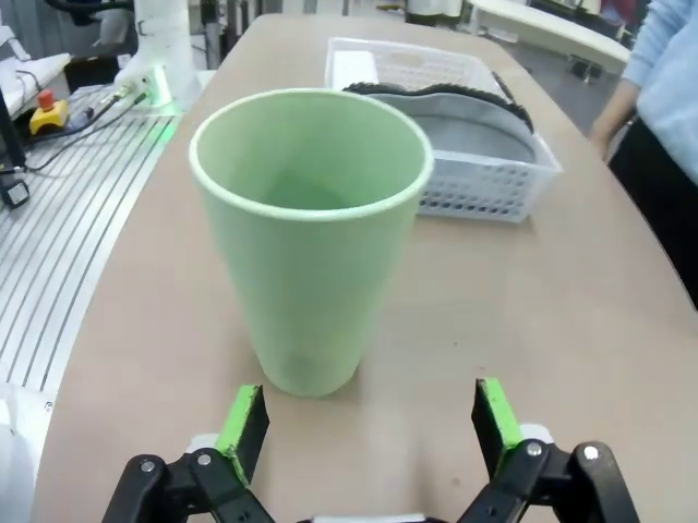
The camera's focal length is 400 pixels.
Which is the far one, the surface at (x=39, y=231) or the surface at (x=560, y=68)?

the surface at (x=560, y=68)

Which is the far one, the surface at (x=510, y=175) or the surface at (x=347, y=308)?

the surface at (x=510, y=175)

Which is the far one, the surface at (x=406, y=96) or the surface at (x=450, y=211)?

the surface at (x=450, y=211)

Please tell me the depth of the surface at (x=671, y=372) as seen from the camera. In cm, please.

26.3 centimeters

